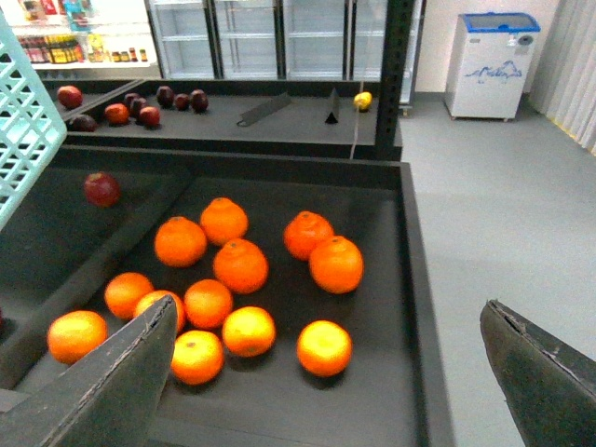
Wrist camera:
> depth from camera for pixel [528, 346]
Write numbers in words.
Eight centimetres
> Range to pixel [521, 377]? Write numbers in words.
Eight centimetres
> Checking: how far is pixel [107, 366] from my camera right now? Write numbers in words.
Seven centimetres
> how far is pixel [391, 276] from pixel [521, 377] in real life
Write numbers in words.
Sixty-one centimetres
> Taking depth into account, what's the distance between pixel [196, 392] and pixel [107, 366]? Write numbers in words.
Forty-seven centimetres
